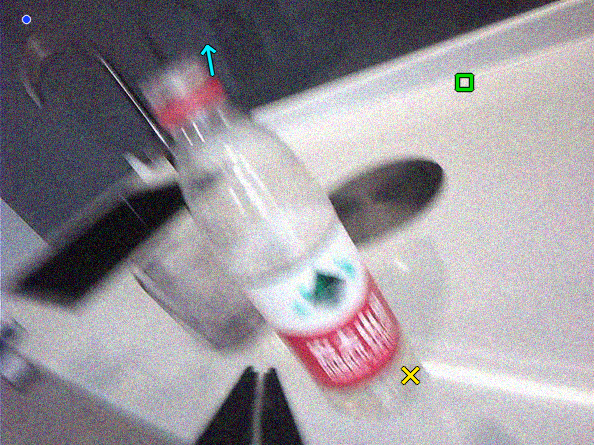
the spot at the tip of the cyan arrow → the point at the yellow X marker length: 79.2 centimeters
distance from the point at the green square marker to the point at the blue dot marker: 109.7 centimeters
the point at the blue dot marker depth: 107.8 centimeters
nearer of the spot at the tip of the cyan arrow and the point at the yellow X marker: the point at the yellow X marker
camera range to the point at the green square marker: 61.1 centimeters
